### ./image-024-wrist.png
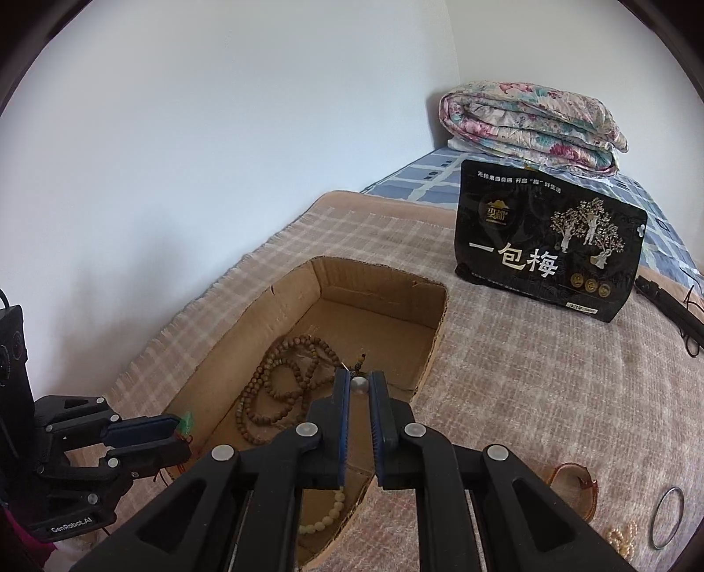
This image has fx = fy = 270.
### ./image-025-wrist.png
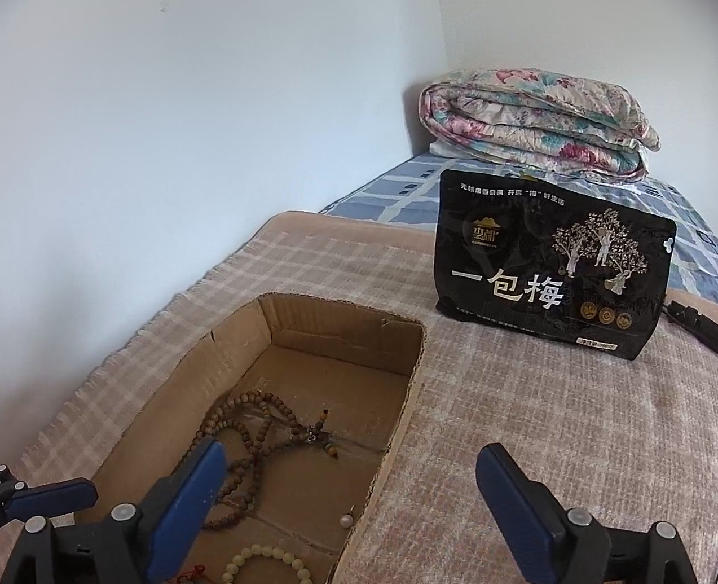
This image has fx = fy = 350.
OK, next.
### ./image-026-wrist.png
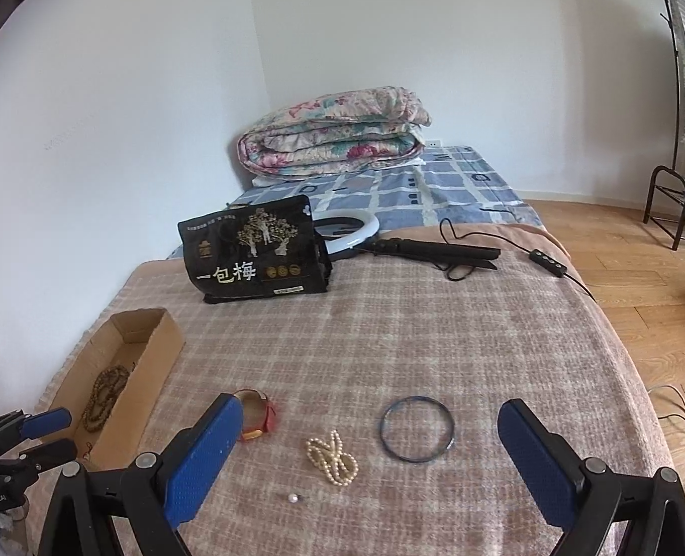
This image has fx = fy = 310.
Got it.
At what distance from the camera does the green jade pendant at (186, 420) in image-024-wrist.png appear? 5.1 in
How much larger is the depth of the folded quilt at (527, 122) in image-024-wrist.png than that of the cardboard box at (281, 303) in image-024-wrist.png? 14.0 in
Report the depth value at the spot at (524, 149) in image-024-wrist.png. 28.2 in
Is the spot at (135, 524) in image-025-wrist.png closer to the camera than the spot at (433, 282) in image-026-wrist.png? yes
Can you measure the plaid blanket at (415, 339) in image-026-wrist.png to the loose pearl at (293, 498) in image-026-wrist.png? 8.7 in
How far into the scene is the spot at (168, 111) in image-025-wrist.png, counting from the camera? 15.0 in
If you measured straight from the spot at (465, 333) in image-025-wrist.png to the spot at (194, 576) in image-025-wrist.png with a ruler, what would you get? 12.5 in
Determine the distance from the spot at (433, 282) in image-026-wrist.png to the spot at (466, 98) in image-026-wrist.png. 52.3 in
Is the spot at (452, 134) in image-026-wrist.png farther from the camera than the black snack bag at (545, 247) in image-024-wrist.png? yes
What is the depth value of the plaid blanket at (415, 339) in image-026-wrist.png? 13.8 in
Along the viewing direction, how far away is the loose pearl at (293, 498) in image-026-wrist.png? 8.3 in
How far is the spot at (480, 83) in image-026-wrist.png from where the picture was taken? 47.6 in
